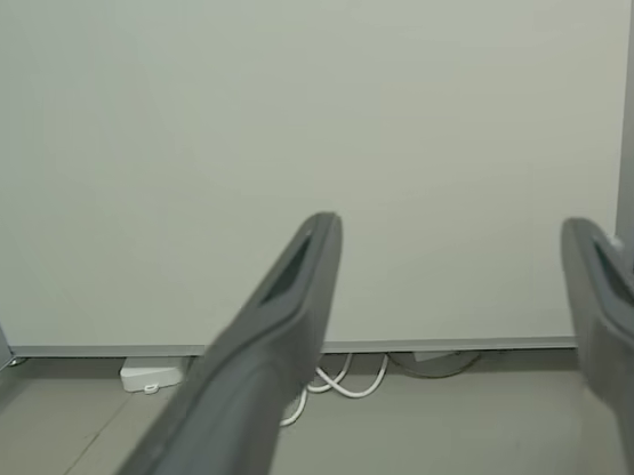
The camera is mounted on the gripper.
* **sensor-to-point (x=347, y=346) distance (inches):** 34
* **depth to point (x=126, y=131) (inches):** 31
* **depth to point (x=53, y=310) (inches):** 38
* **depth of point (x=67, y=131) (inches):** 32
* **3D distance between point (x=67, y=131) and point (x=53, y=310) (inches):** 12
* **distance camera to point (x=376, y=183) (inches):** 29
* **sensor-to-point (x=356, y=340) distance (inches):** 34
